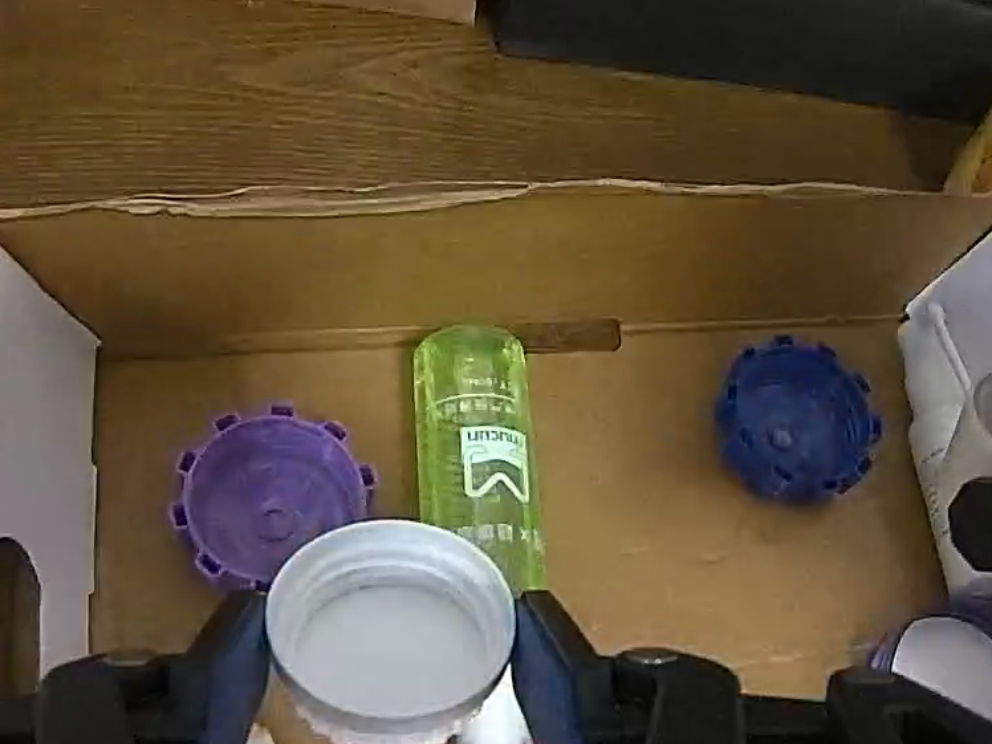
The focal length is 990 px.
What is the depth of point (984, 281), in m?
0.296
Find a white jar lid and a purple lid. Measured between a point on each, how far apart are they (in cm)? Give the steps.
White jar lid: pixel (387, 621), depth: about 15.4 cm
Purple lid: pixel (277, 478), depth: about 25.8 cm
Gap across the image: about 3.2 cm
Depth gap = 25.8 - 15.4 = 10.4 cm
Total distance = sqrt(gap across the image^2 + depth gap^2) = sqrt(3.2^2 + 10.4^2) = 10.9 cm
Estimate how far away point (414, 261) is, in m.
0.275
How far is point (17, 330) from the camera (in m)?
0.244
